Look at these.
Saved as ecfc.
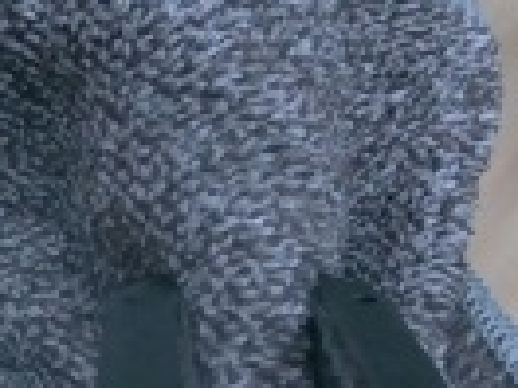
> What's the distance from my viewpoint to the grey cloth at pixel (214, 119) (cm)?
8.7
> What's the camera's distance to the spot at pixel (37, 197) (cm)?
9.3
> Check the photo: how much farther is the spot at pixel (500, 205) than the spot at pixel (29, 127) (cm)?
18.1
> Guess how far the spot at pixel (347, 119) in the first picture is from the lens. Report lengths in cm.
9.7
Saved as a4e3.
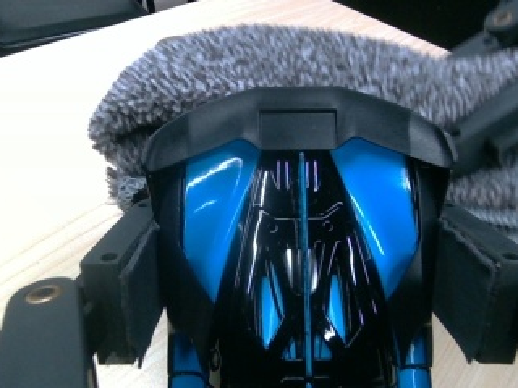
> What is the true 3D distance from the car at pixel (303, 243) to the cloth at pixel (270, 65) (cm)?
6.2
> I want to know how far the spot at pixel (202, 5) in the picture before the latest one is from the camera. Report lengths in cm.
8.9
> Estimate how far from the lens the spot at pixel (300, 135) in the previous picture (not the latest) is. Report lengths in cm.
9.0
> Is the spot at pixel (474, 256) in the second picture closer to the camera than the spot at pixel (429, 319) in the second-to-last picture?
Yes
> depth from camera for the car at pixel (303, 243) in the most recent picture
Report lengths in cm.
7.6
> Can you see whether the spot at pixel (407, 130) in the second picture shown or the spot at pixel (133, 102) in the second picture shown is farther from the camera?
spot at pixel (133, 102) in the second picture shown
